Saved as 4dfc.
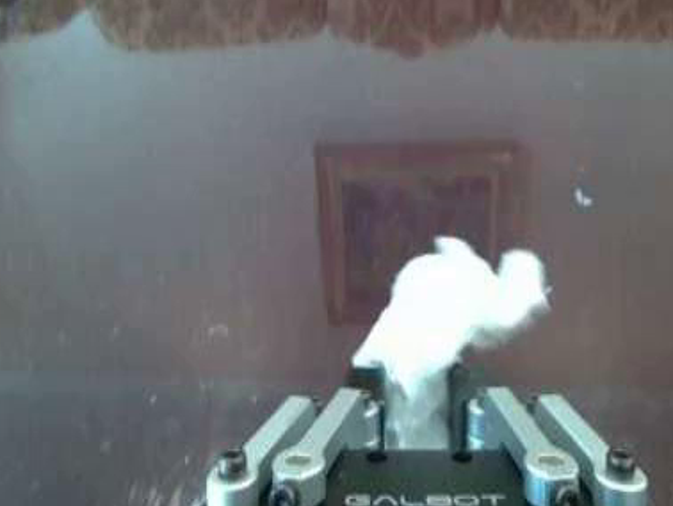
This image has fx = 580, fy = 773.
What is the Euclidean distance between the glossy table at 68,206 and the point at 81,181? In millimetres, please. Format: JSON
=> {"answer_mm": 23}
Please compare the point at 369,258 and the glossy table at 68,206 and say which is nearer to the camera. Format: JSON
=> {"answer": "point at 369,258"}
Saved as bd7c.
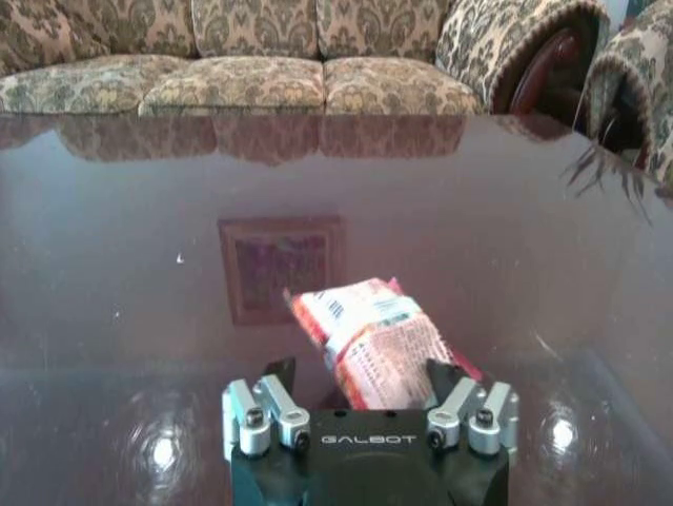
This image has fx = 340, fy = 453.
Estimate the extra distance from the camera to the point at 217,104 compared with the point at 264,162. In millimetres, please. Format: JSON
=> {"answer_mm": 466}
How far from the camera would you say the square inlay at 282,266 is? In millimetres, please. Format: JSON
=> {"answer_mm": 355}
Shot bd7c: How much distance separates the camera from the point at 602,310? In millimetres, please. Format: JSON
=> {"answer_mm": 322}
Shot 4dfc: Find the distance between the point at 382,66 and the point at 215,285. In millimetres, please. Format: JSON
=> {"answer_mm": 238}
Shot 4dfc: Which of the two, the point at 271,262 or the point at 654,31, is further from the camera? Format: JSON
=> {"answer": "point at 654,31"}
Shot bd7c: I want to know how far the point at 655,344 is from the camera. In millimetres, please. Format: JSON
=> {"answer_mm": 294}
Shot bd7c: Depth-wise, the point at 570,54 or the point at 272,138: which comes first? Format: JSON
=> {"answer": "point at 272,138"}
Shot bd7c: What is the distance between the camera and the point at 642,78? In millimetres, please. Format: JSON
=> {"answer_mm": 852}
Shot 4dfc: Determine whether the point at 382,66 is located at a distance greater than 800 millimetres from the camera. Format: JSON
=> {"answer": false}
